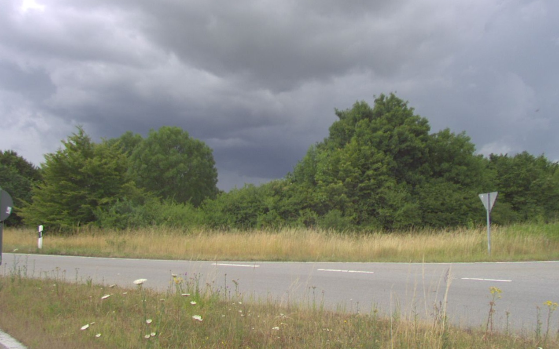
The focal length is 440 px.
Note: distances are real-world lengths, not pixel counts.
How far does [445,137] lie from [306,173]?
11154 millimetres

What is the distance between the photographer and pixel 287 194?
92.2 ft

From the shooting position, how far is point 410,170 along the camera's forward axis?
30.6 meters

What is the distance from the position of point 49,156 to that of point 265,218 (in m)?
12.7

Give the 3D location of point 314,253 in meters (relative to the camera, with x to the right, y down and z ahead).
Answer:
(1.31, 2.85, 16.22)

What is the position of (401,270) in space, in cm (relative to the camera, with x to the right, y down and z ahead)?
(315, 243, 1135)

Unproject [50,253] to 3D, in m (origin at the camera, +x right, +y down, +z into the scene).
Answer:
(-8.56, 2.88, 16.08)

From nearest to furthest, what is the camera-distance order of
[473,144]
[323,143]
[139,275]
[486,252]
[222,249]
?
[139,275] < [486,252] < [222,249] < [473,144] < [323,143]

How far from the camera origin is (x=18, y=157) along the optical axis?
159ft

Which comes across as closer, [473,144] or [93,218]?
[93,218]

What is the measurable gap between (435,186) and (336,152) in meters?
7.09

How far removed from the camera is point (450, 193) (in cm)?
2819

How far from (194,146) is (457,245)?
21.6 metres

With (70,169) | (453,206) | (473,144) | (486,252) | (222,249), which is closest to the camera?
(486,252)

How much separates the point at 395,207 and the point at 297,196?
589cm

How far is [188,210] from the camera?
28383mm

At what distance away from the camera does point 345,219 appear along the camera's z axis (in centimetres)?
2450

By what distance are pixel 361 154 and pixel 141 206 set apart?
14.7m

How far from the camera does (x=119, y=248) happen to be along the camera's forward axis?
18.2 m

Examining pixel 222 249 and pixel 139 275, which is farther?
pixel 222 249

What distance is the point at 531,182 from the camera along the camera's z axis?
34489mm

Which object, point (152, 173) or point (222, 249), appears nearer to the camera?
point (222, 249)

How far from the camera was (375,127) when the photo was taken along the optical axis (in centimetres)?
3036
